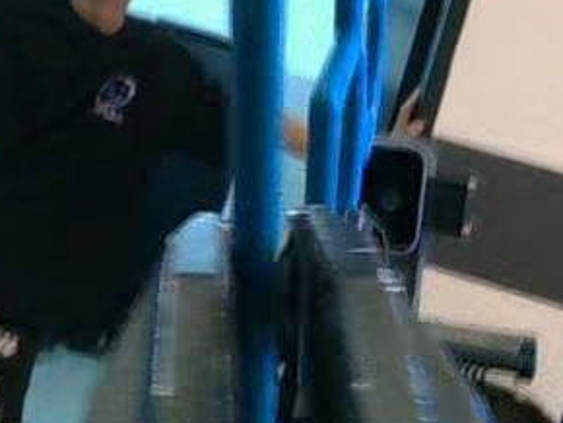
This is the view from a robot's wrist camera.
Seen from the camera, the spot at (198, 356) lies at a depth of 7.4 centimeters.
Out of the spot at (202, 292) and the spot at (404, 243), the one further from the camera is the spot at (404, 243).
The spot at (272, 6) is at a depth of 8.3 centimeters.
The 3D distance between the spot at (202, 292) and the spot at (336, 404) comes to 1.9 centimeters.
